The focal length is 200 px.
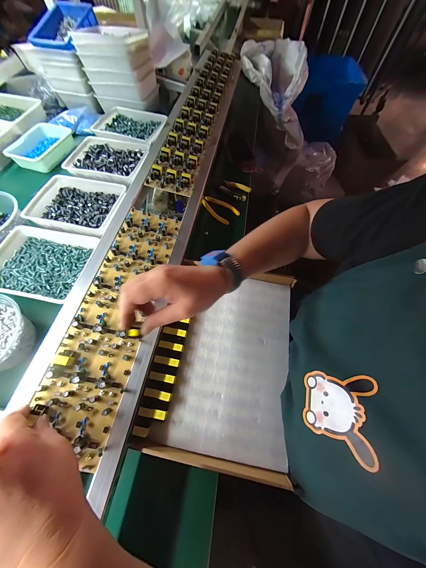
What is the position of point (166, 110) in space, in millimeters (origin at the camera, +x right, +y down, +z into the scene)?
(-192, -722, 816)

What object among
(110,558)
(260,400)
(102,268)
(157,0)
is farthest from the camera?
(157,0)

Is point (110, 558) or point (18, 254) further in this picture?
point (18, 254)

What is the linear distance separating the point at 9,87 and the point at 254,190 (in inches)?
45.06

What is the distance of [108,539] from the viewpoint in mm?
169

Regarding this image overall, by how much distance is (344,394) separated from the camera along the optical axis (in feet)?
0.67

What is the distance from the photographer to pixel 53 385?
26.6 cm

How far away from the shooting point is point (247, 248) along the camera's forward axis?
0.29m

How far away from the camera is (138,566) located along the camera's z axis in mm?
175

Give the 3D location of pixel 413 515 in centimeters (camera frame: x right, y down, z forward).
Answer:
(14.5, 16.8, 14.2)

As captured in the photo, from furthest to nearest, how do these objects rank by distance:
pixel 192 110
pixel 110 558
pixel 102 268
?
pixel 192 110 → pixel 102 268 → pixel 110 558

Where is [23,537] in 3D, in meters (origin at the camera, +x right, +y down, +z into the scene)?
(-0.142, 0.190, 0.146)

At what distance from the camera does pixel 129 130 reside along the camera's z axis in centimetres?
63.4

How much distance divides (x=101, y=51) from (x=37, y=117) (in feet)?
1.02

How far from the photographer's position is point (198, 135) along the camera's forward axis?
1.765 ft

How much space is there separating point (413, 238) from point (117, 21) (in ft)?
4.12

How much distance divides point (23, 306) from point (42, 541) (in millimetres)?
373

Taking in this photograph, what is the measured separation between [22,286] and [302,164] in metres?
1.29

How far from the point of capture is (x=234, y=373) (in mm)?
323

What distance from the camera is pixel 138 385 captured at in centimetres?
29.1

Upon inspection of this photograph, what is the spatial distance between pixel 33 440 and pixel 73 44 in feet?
3.37

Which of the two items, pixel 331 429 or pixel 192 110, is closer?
pixel 331 429
